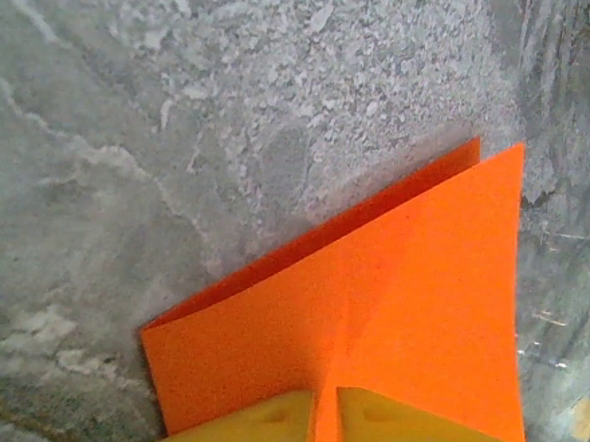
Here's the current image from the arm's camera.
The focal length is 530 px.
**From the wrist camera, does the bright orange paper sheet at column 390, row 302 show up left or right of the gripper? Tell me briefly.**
For the bright orange paper sheet, it's right.

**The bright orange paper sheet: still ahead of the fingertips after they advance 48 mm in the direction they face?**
Nope

